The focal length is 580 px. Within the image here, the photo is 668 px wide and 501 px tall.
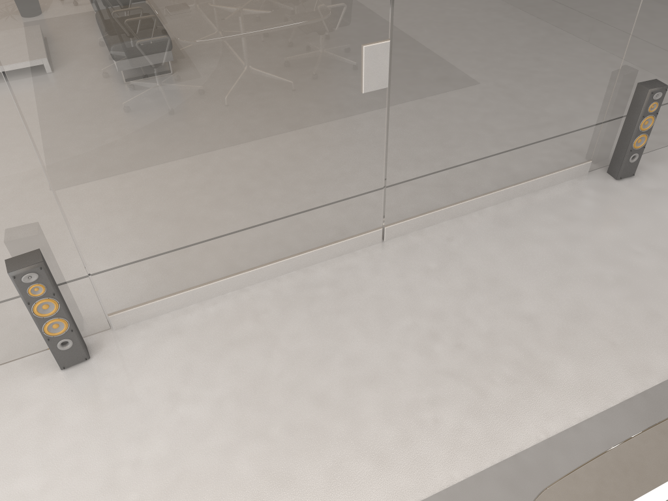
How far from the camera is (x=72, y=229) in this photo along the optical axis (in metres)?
2.76

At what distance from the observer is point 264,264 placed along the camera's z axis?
343 cm

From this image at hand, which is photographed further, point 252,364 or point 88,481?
point 252,364

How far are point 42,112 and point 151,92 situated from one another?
44 centimetres

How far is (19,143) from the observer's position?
2429 millimetres

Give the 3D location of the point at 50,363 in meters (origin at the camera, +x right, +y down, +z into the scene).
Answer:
(-1.51, 0.60, 3.08)

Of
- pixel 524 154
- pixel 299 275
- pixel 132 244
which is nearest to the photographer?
pixel 132 244

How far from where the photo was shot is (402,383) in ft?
9.60

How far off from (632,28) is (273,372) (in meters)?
2.98

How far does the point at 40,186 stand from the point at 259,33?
1189 mm

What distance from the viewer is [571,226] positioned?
3.82 m

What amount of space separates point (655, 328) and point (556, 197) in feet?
3.98

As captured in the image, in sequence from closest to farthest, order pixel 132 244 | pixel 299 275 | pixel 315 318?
pixel 132 244
pixel 315 318
pixel 299 275

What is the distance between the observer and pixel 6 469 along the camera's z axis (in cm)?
263

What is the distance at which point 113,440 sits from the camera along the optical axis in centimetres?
273

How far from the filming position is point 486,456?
2.62m

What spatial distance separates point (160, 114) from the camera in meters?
2.60

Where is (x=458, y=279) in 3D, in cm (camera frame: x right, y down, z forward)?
(75, 17, 347)

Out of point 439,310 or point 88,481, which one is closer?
point 88,481

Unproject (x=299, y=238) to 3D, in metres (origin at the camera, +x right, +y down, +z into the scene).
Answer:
(-0.21, -0.07, 3.42)

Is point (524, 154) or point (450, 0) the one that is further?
point (524, 154)

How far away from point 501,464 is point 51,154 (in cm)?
240

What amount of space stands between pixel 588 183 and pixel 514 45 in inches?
55.7
